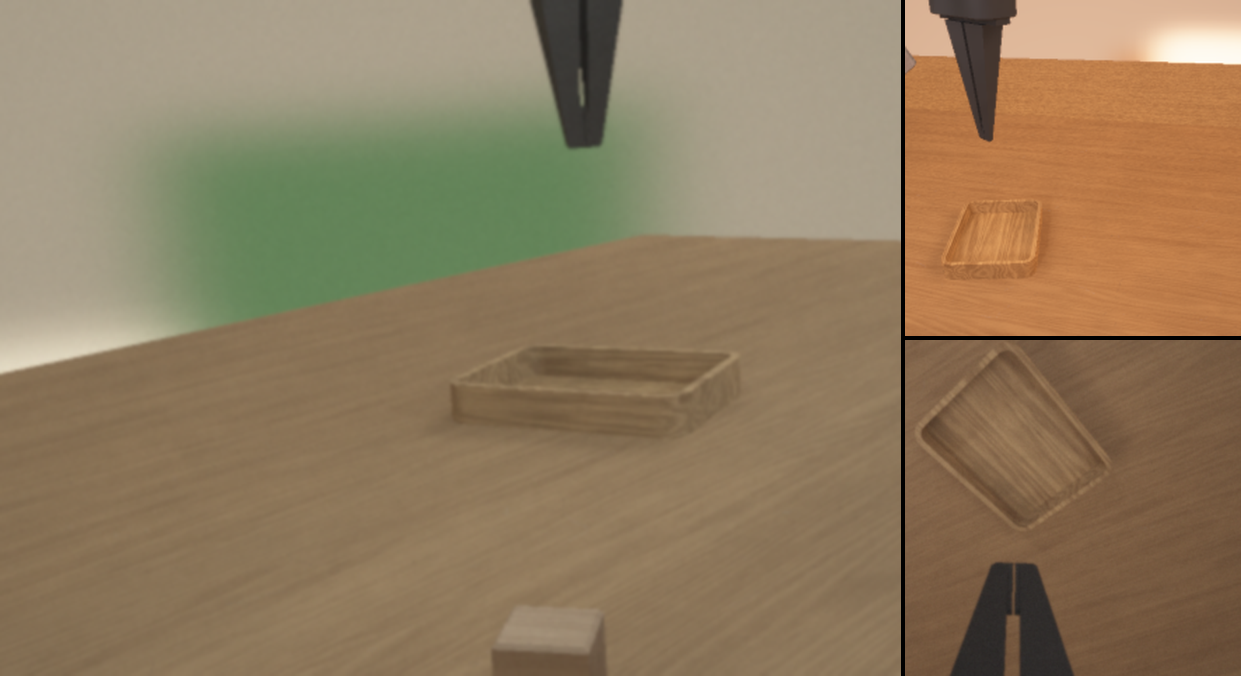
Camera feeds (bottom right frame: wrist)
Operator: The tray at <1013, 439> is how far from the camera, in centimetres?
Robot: The depth is 22.9 cm.
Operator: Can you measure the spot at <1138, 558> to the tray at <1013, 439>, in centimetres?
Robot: 19.0 cm or so.
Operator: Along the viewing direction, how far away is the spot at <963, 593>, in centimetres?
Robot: Depth: 32.6 cm.
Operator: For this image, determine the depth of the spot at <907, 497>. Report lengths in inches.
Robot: 9.6 in.
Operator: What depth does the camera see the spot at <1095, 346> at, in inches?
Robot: That's 8.0 in.
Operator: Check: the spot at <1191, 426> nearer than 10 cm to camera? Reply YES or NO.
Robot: NO
